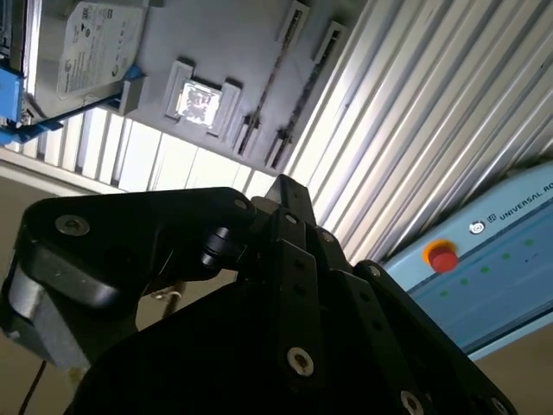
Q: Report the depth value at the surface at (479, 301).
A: Around 0.433m
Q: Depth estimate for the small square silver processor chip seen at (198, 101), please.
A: Around 0.321m
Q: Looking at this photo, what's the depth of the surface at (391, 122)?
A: Around 0.352m
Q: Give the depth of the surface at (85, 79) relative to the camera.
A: Around 0.239m
